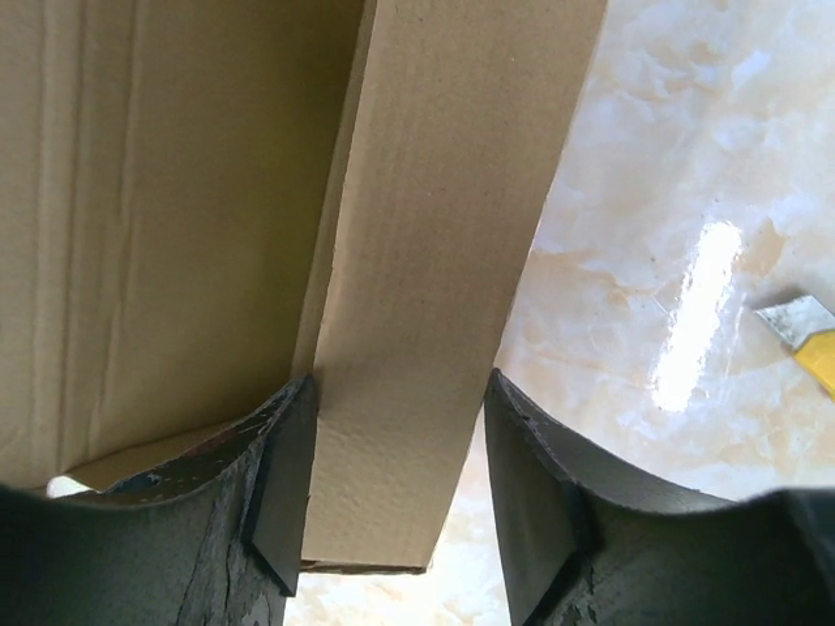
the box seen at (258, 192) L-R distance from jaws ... Left 1.9 inches.
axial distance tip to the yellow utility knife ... 1.6 inches.
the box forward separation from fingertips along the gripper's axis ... 2.4 inches.
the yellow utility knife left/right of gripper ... Right.
